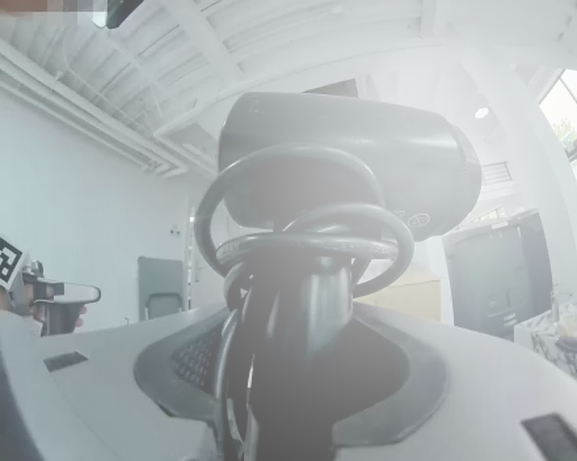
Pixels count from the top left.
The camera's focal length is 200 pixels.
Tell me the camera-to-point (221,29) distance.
99 cm

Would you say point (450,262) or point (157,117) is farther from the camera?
point (157,117)

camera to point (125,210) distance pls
185 cm

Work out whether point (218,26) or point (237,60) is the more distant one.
point (237,60)

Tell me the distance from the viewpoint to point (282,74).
124 cm

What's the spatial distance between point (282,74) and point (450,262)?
178 cm

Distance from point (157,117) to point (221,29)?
120 cm

